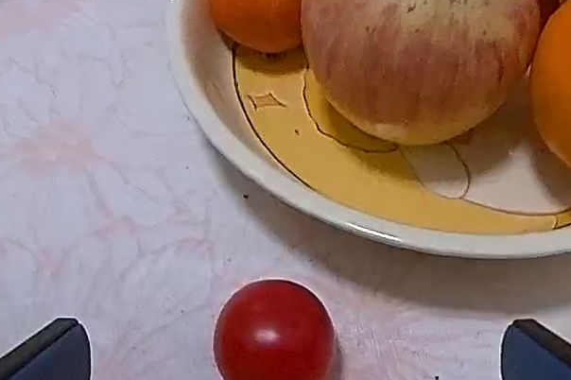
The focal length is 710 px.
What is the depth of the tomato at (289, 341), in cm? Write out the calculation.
Real span ≈ 3.2 cm
Edge pixels: (215, 360), (335, 330)
Span in the image = √((335 − 215)² + (360 − 330)²) = 124 px
Distance from the camera = focal length × real span / span in the image = 710 × 3.2 / 124 = 18.3 cm
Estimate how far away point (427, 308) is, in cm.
20.0
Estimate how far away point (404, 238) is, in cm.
17.5
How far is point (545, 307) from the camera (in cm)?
19.6
